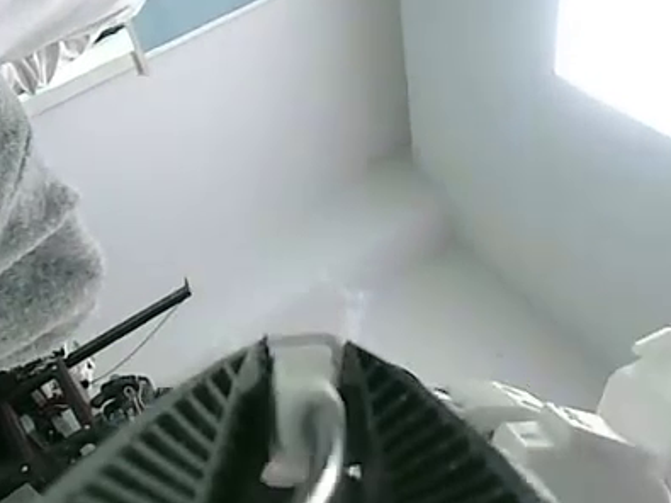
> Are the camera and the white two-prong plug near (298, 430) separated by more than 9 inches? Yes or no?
No
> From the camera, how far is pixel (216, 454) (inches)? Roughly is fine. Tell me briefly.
Pixel (216, 454) has a depth from the camera of 4 inches.
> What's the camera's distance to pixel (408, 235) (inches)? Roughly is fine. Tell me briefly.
The distance between the lens and pixel (408, 235) is 161 inches.
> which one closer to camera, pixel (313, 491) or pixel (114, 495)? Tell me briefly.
Checking pixel (313, 491) against pixel (114, 495), the one with less depth is pixel (114, 495).
